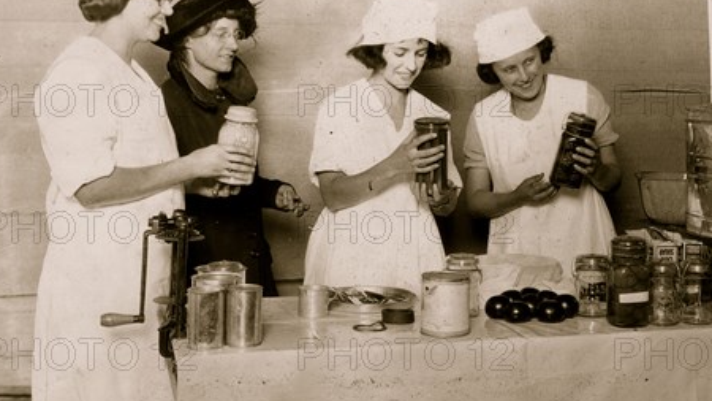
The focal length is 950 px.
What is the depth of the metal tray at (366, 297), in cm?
323.8
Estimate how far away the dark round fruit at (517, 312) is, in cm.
305.5
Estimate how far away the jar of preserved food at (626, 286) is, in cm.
297.3
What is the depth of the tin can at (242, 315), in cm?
269.5
